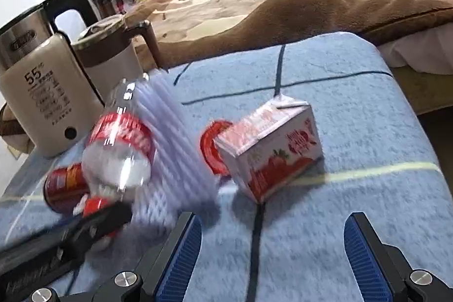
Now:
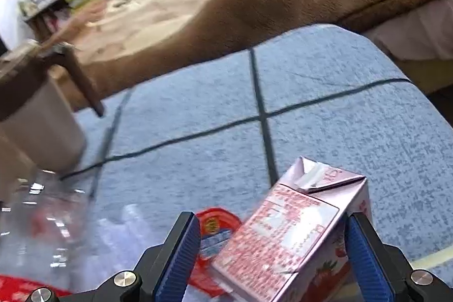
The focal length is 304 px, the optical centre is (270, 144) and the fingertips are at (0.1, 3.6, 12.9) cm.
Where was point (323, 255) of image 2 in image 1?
[279, 142]
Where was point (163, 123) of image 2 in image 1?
[208, 85]
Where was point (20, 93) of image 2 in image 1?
[107, 50]
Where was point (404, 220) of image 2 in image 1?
[346, 149]
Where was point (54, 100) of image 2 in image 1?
[132, 60]
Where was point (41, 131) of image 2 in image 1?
[117, 80]
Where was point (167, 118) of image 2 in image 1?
[212, 83]
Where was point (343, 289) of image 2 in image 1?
[294, 180]
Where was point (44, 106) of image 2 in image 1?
[123, 63]
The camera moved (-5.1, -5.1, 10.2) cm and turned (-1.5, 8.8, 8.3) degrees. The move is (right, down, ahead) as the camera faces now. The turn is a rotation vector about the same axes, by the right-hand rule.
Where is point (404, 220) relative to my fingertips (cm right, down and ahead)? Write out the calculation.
Same point in image 1: (346, 149)
Lens distortion: too large to triangulate
Depth ~ 15.6 cm
Right of the camera ~ 7.6 cm
Down from the camera ~ 4.3 cm
From the fingertips = (right, down, depth) - fingertips = (7.6, 4.3, 15.6) - (0.1, 3.6, 12.9) = (7.5, 0.7, 2.7) cm
Between the fingers? no
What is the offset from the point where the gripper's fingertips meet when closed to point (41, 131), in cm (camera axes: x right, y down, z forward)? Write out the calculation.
Same point in image 1: (117, 80)
Lens distortion: too large to triangulate
Depth ~ 24.0 cm
Right of the camera ~ -22.9 cm
Down from the camera ~ -1.3 cm
From the fingertips = (right, down, depth) - fingertips = (-22.9, -1.3, 24.0) - (0.1, 3.6, 12.9) = (-23.0, -4.9, 11.1) cm
Between the fingers? no
